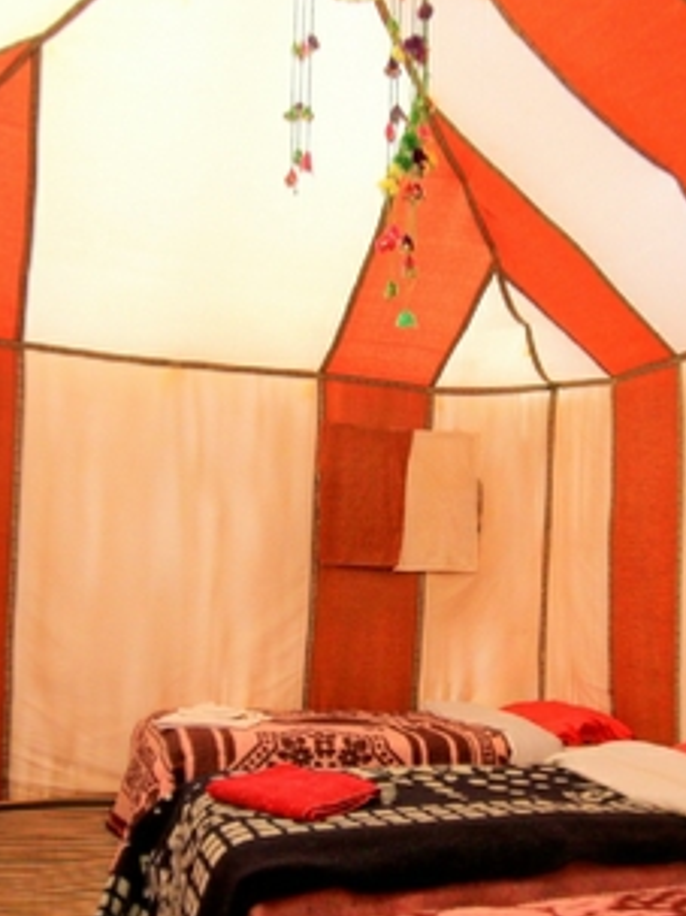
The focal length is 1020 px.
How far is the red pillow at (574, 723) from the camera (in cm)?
277.1
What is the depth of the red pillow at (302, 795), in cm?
229.5
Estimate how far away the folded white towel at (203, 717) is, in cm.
257.4
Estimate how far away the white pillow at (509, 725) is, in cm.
271.5
